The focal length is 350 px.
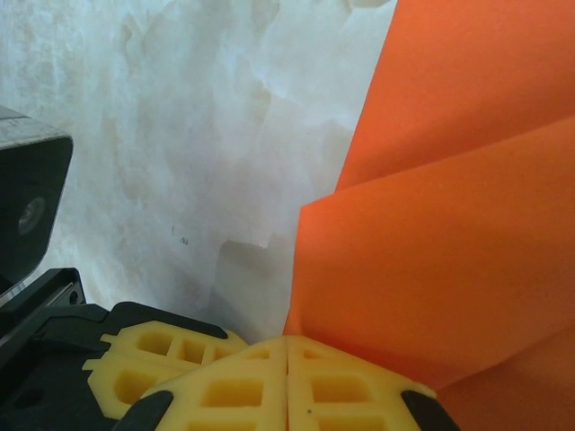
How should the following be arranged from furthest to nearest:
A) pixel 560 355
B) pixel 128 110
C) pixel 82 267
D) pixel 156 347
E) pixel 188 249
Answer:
pixel 82 267
pixel 128 110
pixel 188 249
pixel 156 347
pixel 560 355

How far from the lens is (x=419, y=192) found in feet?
0.246

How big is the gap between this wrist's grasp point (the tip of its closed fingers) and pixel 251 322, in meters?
0.037

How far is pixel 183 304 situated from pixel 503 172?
136mm

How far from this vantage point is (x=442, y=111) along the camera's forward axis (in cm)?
7.3

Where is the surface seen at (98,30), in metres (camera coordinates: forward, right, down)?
(0.197, -0.107, -0.107)

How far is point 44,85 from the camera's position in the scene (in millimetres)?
280

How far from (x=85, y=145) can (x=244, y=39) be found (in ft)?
0.529

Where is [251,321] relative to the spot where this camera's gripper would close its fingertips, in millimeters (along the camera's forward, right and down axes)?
(34, -14, 1)

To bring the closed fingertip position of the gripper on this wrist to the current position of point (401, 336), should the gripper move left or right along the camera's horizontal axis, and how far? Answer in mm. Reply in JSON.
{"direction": "right", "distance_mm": 24}

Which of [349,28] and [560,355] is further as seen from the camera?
[349,28]

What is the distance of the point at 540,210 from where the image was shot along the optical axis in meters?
0.062

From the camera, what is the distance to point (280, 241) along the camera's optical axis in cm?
11.4

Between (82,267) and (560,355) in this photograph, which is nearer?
(560,355)

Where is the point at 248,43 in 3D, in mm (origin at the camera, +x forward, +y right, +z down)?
(116, -13, -58)

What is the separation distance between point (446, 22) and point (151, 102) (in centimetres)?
13.3

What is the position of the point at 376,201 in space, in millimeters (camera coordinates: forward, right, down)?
(82, 21, -4)

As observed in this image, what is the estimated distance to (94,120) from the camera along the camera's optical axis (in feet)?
0.698

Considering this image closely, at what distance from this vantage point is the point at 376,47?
8.5cm

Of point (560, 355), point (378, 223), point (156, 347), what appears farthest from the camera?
point (156, 347)

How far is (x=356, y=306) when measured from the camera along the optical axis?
0.085 metres

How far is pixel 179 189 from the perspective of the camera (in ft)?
0.501

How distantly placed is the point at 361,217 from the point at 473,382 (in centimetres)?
4.2

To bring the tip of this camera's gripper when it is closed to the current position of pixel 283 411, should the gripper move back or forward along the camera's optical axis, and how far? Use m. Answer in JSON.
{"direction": "back", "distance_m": 0.035}

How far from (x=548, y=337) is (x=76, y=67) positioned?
0.273 metres

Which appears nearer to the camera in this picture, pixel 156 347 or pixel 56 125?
pixel 156 347
